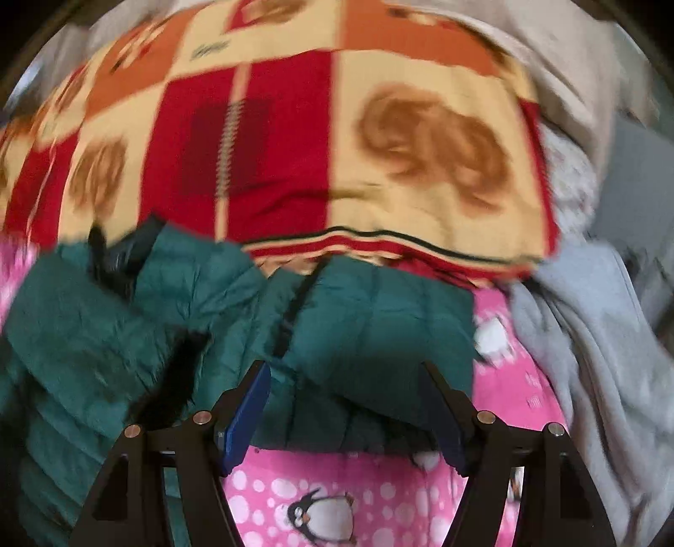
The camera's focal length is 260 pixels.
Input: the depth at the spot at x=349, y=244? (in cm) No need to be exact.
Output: 28 centimeters
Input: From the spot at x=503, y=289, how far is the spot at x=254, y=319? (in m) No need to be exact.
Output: 0.24 meters
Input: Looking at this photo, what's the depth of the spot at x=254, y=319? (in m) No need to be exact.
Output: 0.19 meters
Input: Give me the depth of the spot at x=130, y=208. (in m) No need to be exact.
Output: 0.27 meters
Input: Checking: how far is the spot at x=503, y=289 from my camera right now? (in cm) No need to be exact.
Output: 23 centimeters
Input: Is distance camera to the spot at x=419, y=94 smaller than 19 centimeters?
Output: no
